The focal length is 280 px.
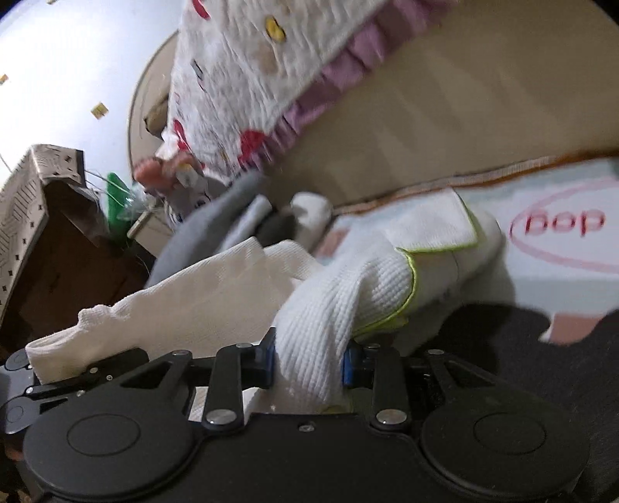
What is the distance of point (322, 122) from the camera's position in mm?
387

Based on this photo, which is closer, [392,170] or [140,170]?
[392,170]

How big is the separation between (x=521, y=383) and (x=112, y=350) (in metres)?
0.270

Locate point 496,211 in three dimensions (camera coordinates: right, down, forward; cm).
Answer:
(19.0, -5.6, 23.5)

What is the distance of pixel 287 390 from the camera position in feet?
0.326

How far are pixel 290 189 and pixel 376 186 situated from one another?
0.736 ft

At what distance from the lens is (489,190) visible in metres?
0.261

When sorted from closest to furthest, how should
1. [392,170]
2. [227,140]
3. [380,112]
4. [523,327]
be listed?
[523,327]
[380,112]
[392,170]
[227,140]

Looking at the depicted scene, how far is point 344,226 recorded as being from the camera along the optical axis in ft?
1.653

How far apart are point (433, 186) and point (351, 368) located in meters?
0.338

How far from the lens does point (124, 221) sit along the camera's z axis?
864mm

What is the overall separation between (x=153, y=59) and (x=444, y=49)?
1.504 meters

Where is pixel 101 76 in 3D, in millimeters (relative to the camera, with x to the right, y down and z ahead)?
(-1079, -1012, 968)

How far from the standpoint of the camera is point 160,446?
0.044 meters

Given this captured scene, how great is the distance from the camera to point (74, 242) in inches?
24.52

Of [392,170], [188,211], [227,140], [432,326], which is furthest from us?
[188,211]

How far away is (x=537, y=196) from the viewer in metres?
0.199

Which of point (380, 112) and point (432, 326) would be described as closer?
point (432, 326)

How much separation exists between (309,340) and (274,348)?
0.014 meters

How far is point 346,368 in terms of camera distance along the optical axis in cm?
9.4

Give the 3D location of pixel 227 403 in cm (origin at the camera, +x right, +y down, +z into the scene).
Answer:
(-1.8, 3.2, 6.1)

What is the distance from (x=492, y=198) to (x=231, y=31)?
41.9 cm

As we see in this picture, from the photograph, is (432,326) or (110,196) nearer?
(432,326)
